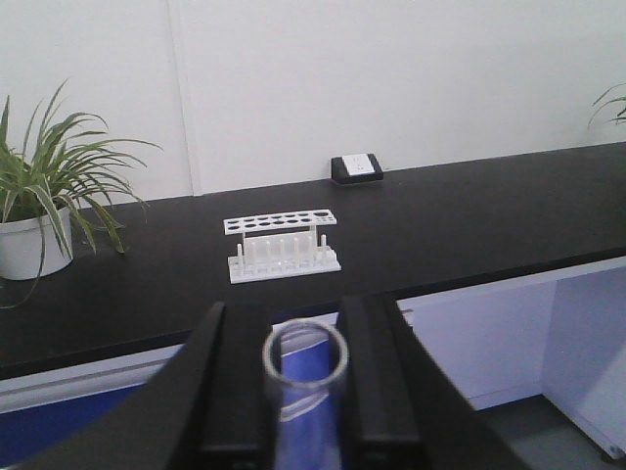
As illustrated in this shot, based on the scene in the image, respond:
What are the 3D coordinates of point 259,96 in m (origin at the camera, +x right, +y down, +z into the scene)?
(-0.125, -0.341, 1.404)

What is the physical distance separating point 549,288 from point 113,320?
128.1cm

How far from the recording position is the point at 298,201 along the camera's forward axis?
1.35 metres

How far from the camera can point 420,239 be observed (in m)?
1.06

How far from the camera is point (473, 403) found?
1553 millimetres

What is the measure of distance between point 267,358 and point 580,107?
1.97 meters

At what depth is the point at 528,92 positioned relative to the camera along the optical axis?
165.8 centimetres

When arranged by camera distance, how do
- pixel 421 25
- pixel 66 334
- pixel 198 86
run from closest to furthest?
pixel 66 334, pixel 198 86, pixel 421 25

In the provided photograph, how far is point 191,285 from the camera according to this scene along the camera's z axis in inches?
35.75

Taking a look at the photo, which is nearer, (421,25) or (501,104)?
(421,25)

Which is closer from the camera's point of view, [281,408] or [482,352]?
[281,408]

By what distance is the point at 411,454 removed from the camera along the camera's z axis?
0.07 meters

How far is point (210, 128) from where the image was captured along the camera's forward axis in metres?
1.39

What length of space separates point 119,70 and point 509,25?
119.2cm

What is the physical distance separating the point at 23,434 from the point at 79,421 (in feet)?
0.31

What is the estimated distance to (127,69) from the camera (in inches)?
50.47

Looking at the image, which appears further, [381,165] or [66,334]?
[381,165]

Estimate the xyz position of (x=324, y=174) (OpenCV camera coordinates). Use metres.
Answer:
(0.069, -0.125, 1.541)

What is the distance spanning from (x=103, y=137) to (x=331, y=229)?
0.67m

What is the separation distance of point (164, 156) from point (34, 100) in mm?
345

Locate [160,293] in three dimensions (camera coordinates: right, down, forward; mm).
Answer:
(-260, 145, 888)

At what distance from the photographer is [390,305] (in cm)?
10.8

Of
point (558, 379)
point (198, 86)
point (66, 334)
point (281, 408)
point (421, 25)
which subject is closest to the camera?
point (281, 408)
